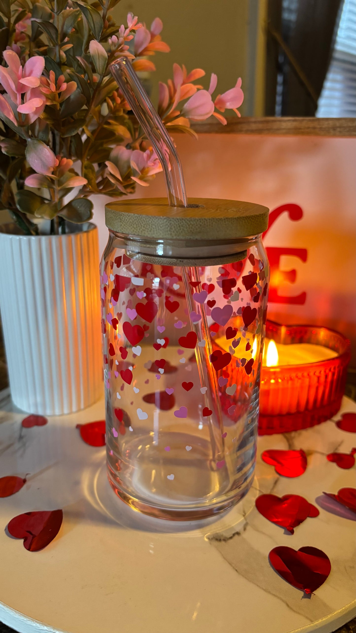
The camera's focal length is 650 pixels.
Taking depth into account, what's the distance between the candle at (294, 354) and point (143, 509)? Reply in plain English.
Straight line: 15 centimeters.
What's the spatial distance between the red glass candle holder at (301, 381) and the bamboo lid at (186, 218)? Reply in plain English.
Somewhere around 14 centimeters.
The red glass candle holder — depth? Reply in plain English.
That's 35 centimeters.
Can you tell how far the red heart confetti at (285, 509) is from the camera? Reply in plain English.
About 30 centimeters from the camera.
